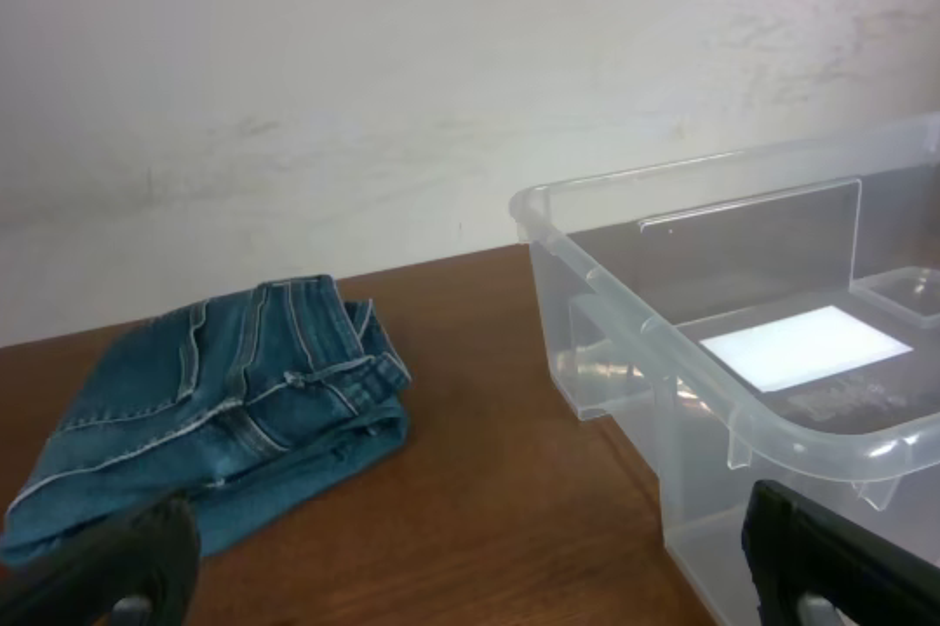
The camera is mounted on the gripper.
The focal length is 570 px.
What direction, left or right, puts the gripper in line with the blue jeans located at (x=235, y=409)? Left, as far as I can tell.
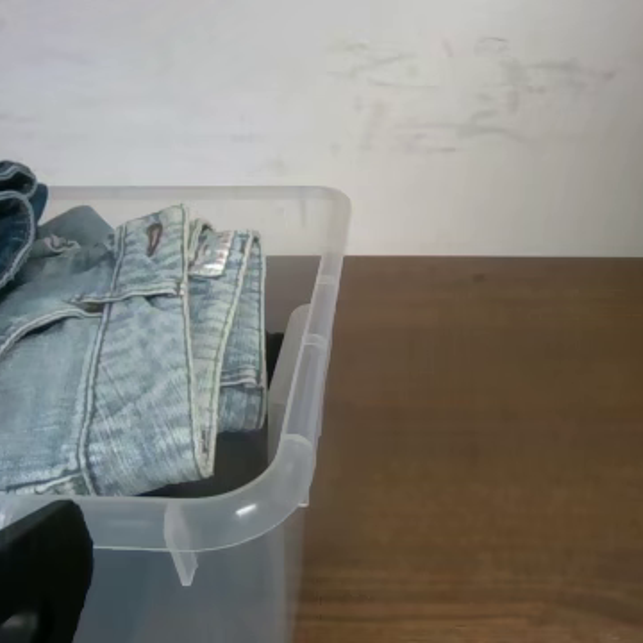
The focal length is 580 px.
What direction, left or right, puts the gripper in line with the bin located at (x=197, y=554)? Left, as far as I can tell.
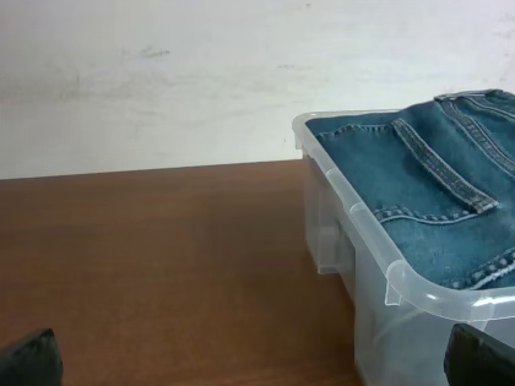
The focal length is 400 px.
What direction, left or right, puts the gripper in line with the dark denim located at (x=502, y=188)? Right, as far as I can tell.
